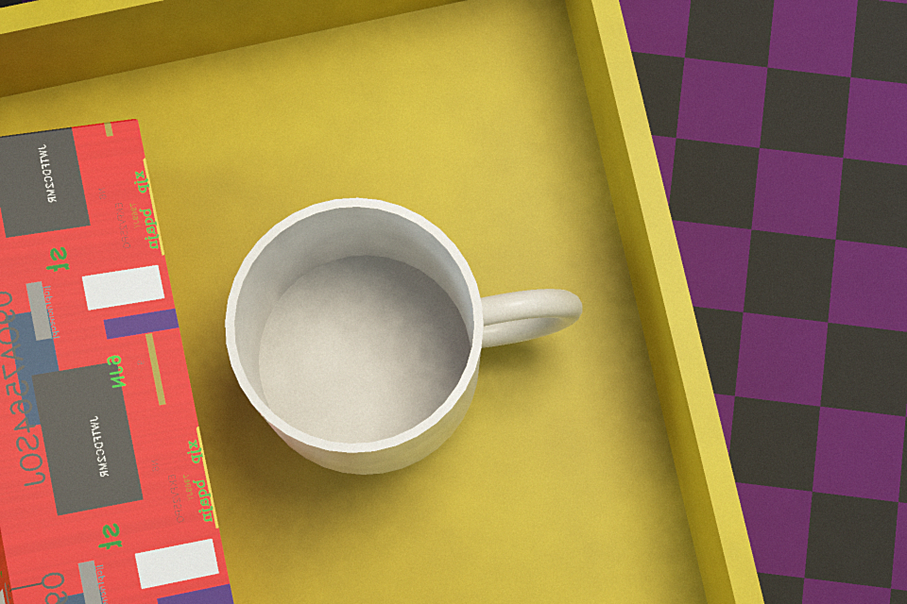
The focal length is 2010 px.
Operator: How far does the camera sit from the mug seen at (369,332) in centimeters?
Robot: 75.6 cm
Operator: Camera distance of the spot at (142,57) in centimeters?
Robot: 76.3 cm
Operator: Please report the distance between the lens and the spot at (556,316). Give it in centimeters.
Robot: 69.0 cm
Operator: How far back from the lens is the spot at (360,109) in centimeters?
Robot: 77.4 cm
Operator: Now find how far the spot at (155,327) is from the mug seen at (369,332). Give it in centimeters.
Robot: 9.7 cm
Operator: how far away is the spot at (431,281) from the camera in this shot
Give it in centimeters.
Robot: 75.9 cm
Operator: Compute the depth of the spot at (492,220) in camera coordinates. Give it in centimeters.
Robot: 76.7 cm
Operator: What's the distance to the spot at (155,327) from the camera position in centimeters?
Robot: 69.0 cm
